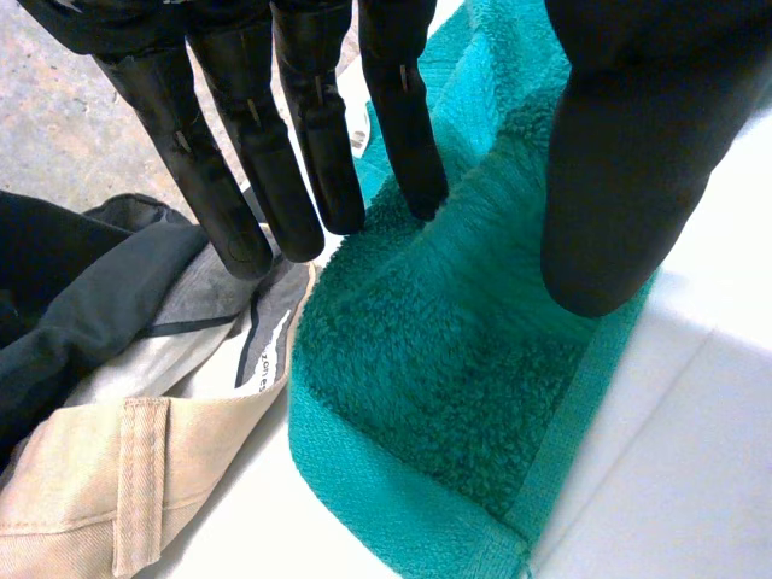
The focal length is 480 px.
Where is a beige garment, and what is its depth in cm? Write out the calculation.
Location: (111, 477)
Edge pixels: (129, 398), (162, 549)
Apparent span = sqrt((162 - 129)^2 + (549 - 398)^2) = 155 px
True span ≈ 4.8 cm
Distance from the camera = focal length * true span / apparent span = 480 * 4.8 / 155 = 14.9 cm
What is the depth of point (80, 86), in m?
0.47
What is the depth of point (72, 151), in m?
0.48
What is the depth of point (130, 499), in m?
0.14
